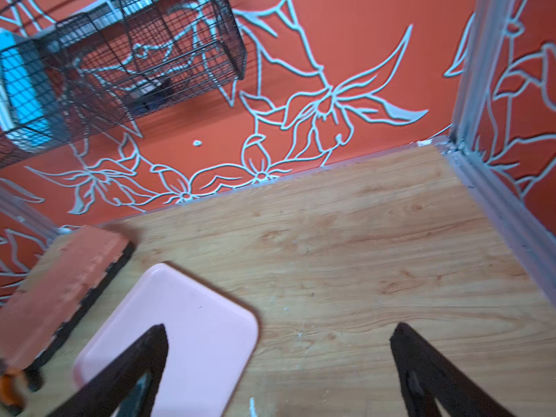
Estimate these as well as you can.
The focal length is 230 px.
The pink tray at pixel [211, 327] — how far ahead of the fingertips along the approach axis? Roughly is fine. 20 centimeters
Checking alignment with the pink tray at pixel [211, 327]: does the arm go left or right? left
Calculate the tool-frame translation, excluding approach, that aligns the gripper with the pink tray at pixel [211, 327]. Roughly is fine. 12 centimeters to the left, 26 centimeters down
